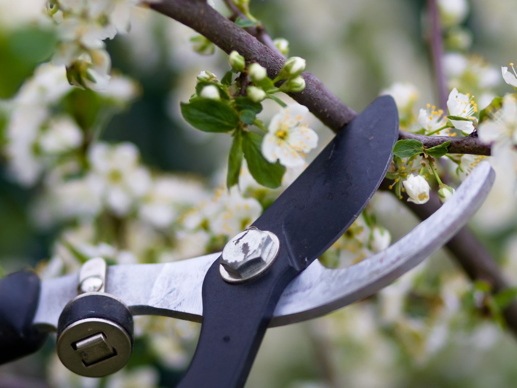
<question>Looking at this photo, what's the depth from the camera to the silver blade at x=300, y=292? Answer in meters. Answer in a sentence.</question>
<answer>In camera coordinates, the silver blade at x=300, y=292 has a depth of 0.175 meters.</answer>
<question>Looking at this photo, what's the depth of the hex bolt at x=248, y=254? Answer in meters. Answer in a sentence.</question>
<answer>In camera coordinates, the hex bolt at x=248, y=254 has a depth of 0.175 meters.</answer>
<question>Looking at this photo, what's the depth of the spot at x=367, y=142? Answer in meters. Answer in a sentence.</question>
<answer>In camera coordinates, the spot at x=367, y=142 has a depth of 0.180 meters.</answer>
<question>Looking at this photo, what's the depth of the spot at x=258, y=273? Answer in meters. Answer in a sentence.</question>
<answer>In camera coordinates, the spot at x=258, y=273 has a depth of 0.176 meters.</answer>
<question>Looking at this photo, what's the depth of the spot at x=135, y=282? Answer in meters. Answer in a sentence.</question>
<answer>In camera coordinates, the spot at x=135, y=282 has a depth of 0.194 meters.</answer>
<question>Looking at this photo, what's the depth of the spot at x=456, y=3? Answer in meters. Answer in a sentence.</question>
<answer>In camera coordinates, the spot at x=456, y=3 has a depth of 0.257 meters.</answer>
